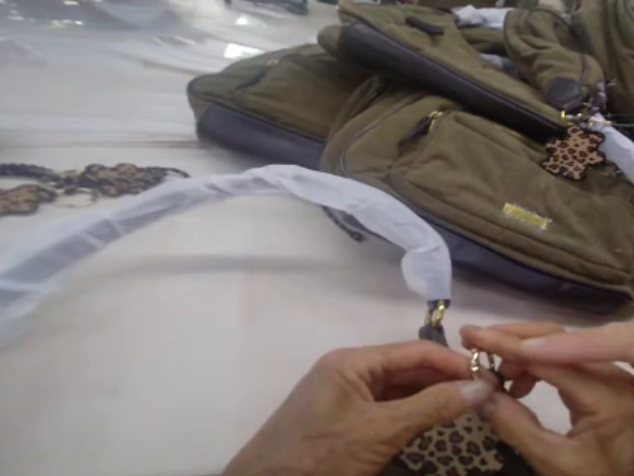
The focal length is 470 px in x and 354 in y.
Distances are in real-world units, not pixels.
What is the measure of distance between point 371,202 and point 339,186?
2.8 centimetres

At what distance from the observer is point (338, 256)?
431mm

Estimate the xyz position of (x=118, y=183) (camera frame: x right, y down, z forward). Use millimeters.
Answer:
(-173, -69, 504)

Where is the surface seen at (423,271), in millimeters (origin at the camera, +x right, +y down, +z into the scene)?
(71, 30, 317)

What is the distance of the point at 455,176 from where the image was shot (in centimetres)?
35.8

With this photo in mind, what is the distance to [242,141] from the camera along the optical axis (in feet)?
1.67

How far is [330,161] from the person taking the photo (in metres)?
0.39

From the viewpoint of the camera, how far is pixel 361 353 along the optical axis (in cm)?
22.5

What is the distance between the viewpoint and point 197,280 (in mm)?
413

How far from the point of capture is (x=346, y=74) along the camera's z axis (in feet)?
1.71

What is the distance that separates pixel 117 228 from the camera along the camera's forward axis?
37.0 cm

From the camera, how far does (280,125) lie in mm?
492

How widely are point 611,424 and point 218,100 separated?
1.600ft

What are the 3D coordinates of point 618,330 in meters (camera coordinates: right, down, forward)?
(0.128, 0.055, 0.182)

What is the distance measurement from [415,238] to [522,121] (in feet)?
0.62
